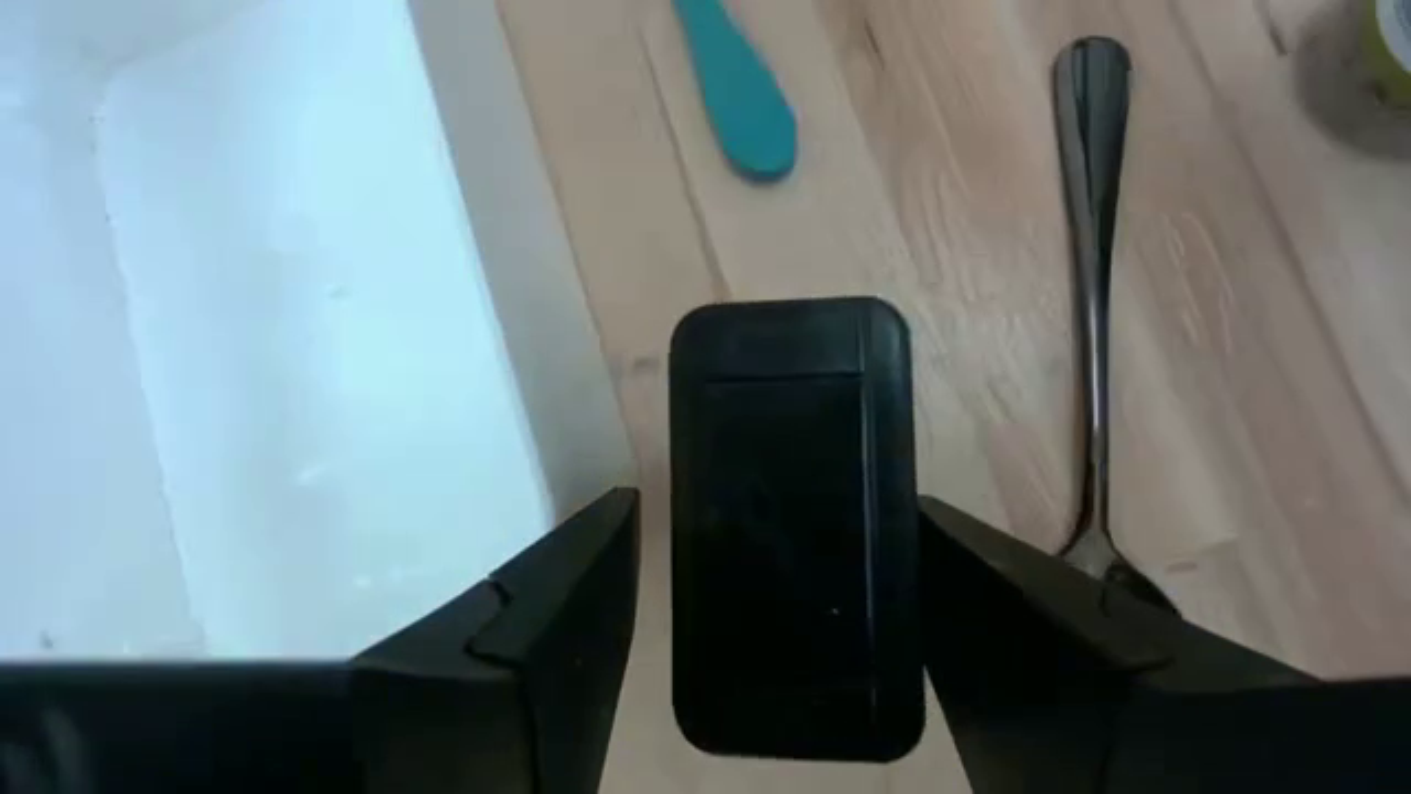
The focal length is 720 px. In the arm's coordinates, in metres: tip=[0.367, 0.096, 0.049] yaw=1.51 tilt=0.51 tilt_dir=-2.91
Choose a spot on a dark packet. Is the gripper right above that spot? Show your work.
Dark packet: at (796, 530)
Spot straight below the gripper: (774, 519)
Error right in the image ≈ 0.004 m
Error up in the image ≈ -0.001 m
Image right, in the arm's axes = (cos(yaw), sin(yaw)) = (cos(1.51), sin(1.51)) = (0.061, 0.998)
Image up, in the arm's axes = (-sin(yaw), cos(yaw)) = (-0.998, 0.061)
Move = error right * image right + error up * image up = 0.004 * (0.061, 0.998) + (-0.001) * (-0.998, 0.061) = (0.001, 0.004) m
Goal = tip + move = (0.367, 0.096) + (0.001, 0.004) = (0.368, 0.100) m
Length of the move = sqrt(0.001^2 + 0.004^2) = 0.004 m
Lined up (within 0.02 m)? 0.004 < 0.02, so yes
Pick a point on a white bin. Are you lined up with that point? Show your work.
White bin: at (289, 331)
Spot straight below the gripper: (774, 519)
Error right in the image ≈ -0.133 m
Error up in the image ≈ 0.046 m
Image right, in the arm's axes = (cos(yaw), sin(yaw)) = (cos(1.51), sin(1.51)) = (0.061, 0.998)
Image up, in the arm's axes = (-sin(yaw), cos(yaw)) = (-0.998, 0.061)
Move = error right * image right + error up * image up = -0.133 * (0.061, 0.998) + 0.046 * (-0.998, 0.061) = (-0.054, -0.130) m
Goal = tip + move = (0.367, 0.096) + (-0.054, -0.130) = (0.313, -0.034) m
Length of the move = sqrt((-0.054)^2 + (-0.130)^2) = 0.141 m
Lined up (within 0.02 m)? 0.141 >= 0.02, so no
